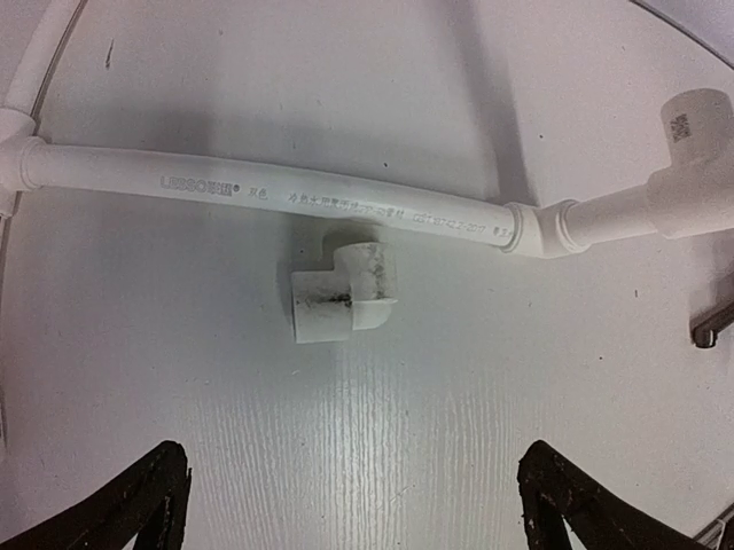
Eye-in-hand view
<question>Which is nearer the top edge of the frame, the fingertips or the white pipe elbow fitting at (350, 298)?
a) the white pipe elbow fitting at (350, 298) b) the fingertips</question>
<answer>a) the white pipe elbow fitting at (350, 298)</answer>
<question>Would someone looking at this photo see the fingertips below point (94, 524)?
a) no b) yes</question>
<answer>a) no</answer>
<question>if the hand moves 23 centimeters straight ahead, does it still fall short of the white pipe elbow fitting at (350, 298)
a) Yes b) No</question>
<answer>b) No</answer>
